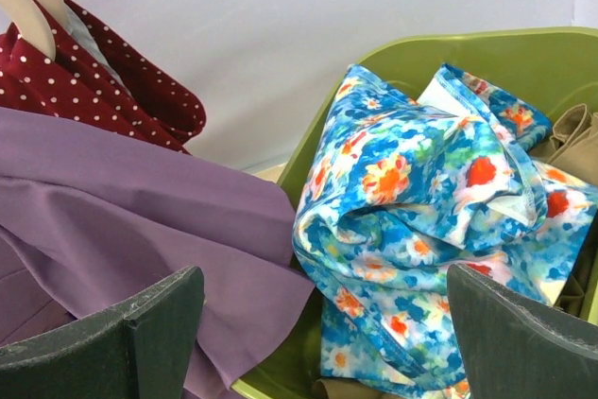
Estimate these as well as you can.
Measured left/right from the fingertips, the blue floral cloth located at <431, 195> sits 8.1 cm right.
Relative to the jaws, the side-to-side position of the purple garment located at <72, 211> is 13.1 cm left.
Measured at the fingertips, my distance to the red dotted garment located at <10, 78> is 28.3 cm.
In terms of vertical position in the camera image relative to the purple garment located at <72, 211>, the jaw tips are further down.
